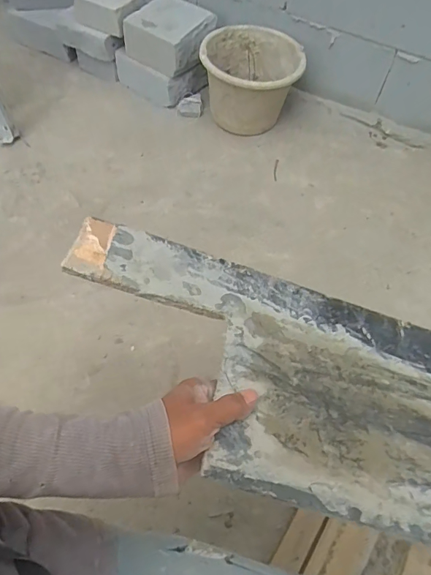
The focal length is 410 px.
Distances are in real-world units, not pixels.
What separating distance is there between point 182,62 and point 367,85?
21.33 inches

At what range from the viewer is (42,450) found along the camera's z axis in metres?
0.337

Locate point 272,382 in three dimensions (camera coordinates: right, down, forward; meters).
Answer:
(0.059, 0.097, 0.423)

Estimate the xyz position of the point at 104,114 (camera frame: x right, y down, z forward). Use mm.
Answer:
(-316, -493, 1183)

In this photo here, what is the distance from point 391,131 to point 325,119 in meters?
0.203

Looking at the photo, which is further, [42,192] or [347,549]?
[42,192]

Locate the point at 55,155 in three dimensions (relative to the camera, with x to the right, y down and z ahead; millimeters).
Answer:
(-441, -363, 1141)

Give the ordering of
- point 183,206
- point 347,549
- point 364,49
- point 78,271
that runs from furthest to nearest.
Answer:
point 364,49 > point 183,206 > point 347,549 > point 78,271

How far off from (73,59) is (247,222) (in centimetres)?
85.7

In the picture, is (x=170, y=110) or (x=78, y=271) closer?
(x=78, y=271)

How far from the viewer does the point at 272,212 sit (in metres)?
1.051

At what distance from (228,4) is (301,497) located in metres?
1.396

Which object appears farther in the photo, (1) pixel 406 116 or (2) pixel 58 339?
(1) pixel 406 116

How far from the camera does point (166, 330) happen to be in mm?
879

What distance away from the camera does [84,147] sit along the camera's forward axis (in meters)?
1.133

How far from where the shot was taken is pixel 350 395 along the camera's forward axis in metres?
0.438

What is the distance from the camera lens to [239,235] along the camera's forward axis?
1.012 m

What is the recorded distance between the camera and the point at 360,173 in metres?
1.155

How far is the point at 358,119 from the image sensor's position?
126.9 centimetres

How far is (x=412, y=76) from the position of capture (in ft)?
3.752

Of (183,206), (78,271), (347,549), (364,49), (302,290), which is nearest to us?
(78,271)

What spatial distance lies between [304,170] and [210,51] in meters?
0.438

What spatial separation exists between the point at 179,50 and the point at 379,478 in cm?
115.0
